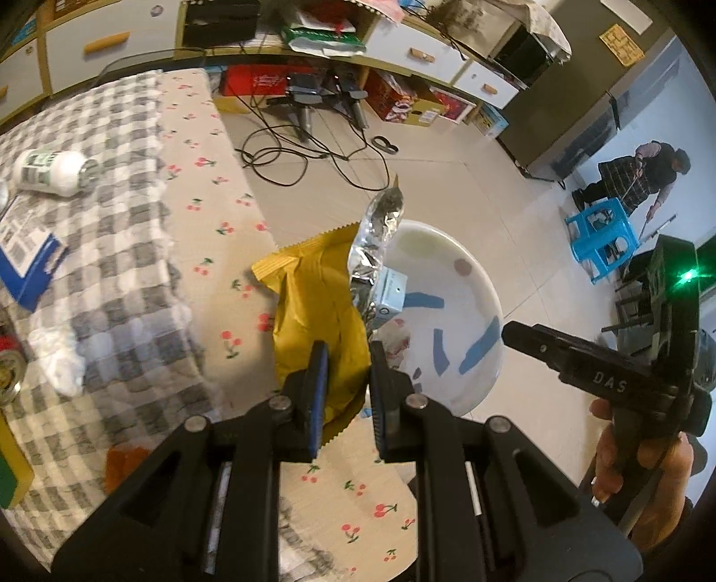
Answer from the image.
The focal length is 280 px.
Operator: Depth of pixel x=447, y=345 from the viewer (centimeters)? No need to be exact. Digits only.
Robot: 31
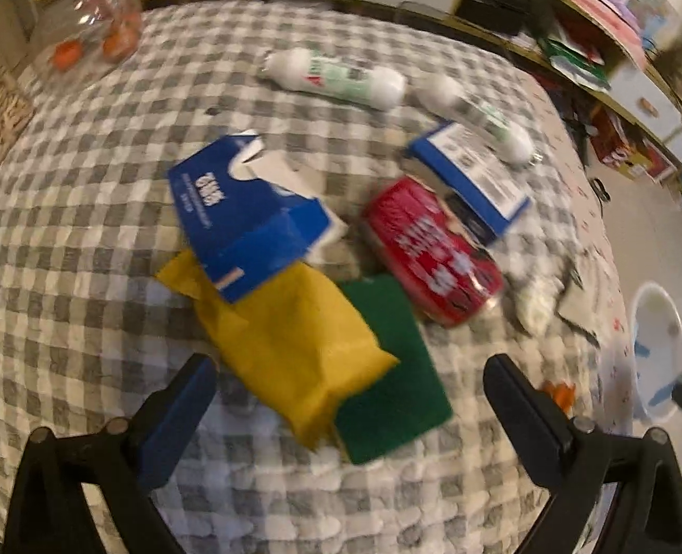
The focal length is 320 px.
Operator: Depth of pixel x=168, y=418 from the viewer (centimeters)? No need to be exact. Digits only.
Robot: 7
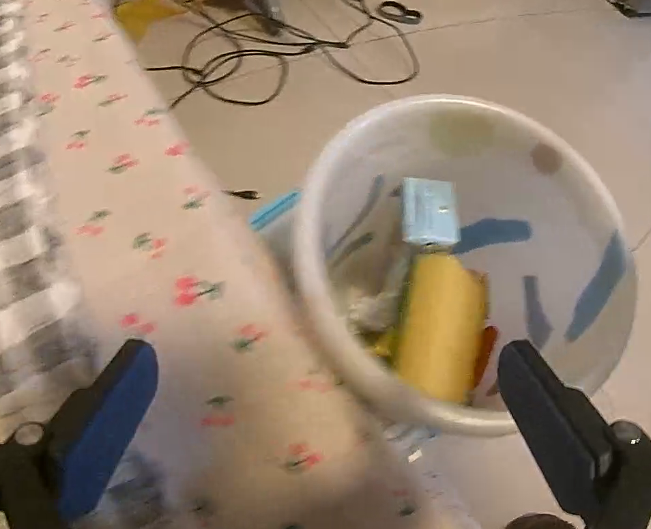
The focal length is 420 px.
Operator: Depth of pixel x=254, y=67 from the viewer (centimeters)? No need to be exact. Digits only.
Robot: 63
